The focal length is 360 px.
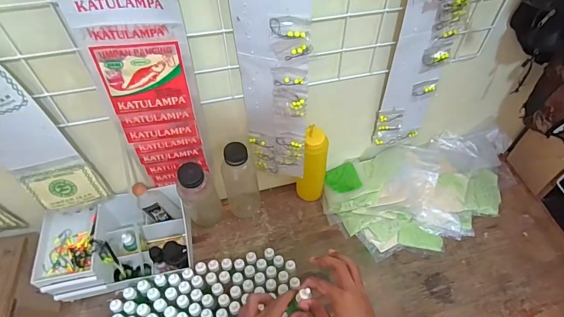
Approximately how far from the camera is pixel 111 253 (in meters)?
0.669

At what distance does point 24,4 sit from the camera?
0.406 meters

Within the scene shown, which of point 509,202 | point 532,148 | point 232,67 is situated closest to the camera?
point 232,67

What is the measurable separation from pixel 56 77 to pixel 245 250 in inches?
16.63

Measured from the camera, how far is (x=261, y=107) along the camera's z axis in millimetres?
571

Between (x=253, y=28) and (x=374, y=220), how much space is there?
0.452m

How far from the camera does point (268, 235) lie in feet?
2.411

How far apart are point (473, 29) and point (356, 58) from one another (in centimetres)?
19.8

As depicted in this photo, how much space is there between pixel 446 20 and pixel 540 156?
536 millimetres

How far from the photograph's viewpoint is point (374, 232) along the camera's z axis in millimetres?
718

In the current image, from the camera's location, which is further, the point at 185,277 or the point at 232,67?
the point at 185,277

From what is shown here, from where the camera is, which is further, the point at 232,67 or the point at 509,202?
the point at 509,202

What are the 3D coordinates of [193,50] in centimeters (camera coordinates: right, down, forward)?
(-11.8, -14.6, 50.3)

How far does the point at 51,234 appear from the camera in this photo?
0.654 meters

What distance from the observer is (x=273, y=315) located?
46.5 centimetres

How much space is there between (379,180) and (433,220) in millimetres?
137

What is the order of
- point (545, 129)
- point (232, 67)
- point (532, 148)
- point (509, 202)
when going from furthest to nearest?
point (532, 148) > point (509, 202) > point (545, 129) > point (232, 67)

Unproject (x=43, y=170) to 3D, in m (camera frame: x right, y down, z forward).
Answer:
(-0.353, 0.018, 0.569)

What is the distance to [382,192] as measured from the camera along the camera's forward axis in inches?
28.62

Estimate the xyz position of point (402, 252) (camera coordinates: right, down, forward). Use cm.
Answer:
(24.4, 18.8, 70.2)

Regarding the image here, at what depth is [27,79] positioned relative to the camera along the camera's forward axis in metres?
0.468

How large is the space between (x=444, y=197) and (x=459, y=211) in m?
0.040

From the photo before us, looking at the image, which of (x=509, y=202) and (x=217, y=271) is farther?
(x=509, y=202)
